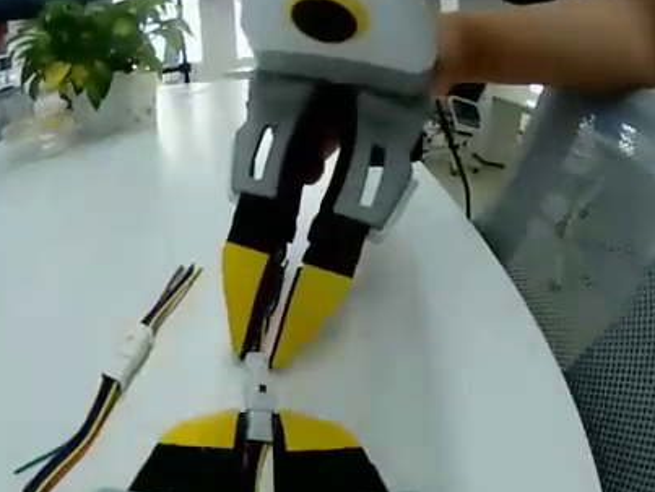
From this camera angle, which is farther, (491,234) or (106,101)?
(106,101)

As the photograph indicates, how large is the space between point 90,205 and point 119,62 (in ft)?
1.33

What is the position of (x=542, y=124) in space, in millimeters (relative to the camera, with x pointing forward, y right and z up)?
(238, 187, 101)

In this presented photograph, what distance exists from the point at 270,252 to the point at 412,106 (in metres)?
0.09

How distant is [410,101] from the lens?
0.457 ft

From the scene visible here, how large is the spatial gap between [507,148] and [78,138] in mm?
3479

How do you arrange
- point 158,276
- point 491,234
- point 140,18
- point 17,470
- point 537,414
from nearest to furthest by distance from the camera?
point 17,470 → point 537,414 → point 158,276 → point 491,234 → point 140,18

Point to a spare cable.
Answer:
(125,374)

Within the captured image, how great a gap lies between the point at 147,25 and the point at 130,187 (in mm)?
432

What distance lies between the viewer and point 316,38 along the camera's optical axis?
11.0 centimetres

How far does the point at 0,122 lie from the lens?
1534mm

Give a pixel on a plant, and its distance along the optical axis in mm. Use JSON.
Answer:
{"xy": [91, 44], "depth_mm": 432}

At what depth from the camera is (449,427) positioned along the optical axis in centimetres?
12.2

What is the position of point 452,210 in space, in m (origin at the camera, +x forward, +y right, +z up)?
(0.302, 0.116, 0.033)

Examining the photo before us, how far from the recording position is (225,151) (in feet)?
1.38

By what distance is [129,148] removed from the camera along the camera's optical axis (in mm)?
449

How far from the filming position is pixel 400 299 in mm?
191

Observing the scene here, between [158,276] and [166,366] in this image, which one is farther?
[158,276]

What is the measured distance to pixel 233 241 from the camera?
0.14m
